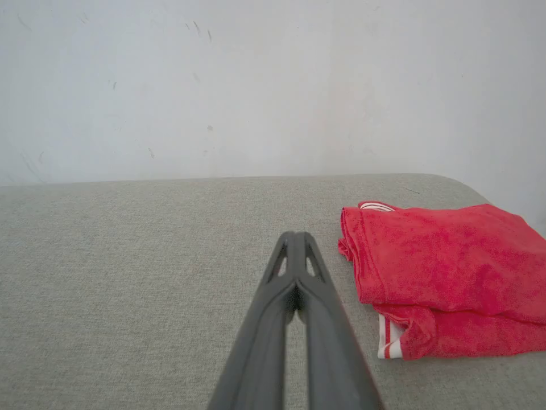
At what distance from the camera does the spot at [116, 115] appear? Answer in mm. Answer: 546
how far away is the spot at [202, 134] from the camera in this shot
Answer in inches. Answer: 22
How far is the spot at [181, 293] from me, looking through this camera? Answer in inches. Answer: 9
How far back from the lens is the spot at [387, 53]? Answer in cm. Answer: 47
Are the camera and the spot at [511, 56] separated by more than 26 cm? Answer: Yes.
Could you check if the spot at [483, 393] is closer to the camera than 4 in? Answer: No.
